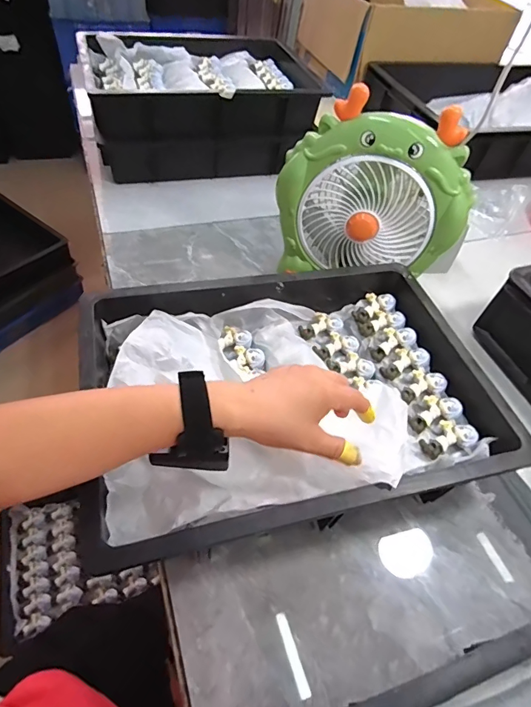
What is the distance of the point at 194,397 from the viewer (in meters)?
0.303

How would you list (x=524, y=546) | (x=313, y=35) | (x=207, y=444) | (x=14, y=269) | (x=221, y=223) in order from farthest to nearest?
(x=14, y=269), (x=313, y=35), (x=221, y=223), (x=524, y=546), (x=207, y=444)

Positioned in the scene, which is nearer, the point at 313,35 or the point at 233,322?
the point at 233,322

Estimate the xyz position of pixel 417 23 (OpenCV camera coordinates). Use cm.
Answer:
(37.8, -82.4, 102.1)

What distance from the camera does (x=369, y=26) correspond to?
99.7 centimetres

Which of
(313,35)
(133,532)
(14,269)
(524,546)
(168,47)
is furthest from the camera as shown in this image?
(14,269)

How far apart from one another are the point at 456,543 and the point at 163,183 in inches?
30.63

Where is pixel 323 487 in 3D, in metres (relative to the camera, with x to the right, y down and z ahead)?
(0.057, 0.132, 0.417)

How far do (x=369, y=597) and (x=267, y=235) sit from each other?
0.565 metres

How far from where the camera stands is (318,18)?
1.192 meters

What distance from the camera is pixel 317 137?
524 millimetres

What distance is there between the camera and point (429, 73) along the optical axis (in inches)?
44.10

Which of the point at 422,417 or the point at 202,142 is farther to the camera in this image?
the point at 202,142

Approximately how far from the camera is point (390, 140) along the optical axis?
1.626 ft

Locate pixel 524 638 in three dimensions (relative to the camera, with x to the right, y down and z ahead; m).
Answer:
(0.197, 0.217, 0.330)

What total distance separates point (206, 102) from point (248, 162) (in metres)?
0.152

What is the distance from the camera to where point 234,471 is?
1.358 ft

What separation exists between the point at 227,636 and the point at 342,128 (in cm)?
56.1

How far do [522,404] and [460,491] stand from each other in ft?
0.624

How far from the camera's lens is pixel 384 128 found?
19.29 inches

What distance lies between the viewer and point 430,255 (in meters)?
0.583

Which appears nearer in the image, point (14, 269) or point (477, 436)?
point (477, 436)

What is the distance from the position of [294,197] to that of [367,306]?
18.4cm
